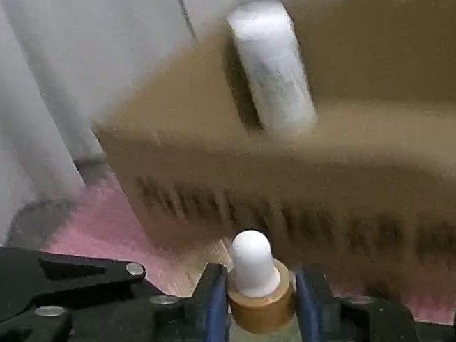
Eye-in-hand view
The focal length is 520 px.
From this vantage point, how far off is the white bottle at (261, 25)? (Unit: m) 0.427
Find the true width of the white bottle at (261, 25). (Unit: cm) 4.9
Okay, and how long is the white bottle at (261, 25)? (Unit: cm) 12.3
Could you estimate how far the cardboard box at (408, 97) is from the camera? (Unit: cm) 45.8
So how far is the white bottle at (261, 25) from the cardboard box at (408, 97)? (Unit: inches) 5.9
